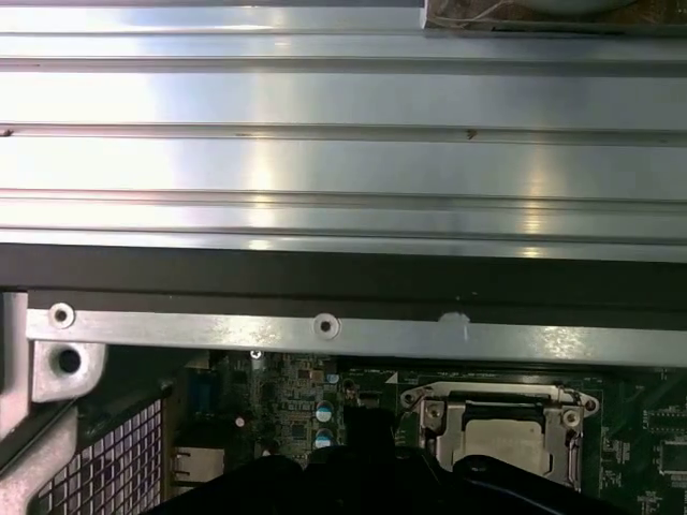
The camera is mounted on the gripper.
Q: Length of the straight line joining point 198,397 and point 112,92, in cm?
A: Somewhere around 18.5cm.
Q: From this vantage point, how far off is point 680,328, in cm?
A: Around 7.5cm.
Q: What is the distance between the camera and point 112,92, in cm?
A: Roughly 25.1cm from the viewpoint.
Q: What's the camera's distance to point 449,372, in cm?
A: Depth: 22.6cm.
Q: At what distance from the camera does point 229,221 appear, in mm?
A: Estimated at 255mm.
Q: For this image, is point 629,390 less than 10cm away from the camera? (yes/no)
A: no
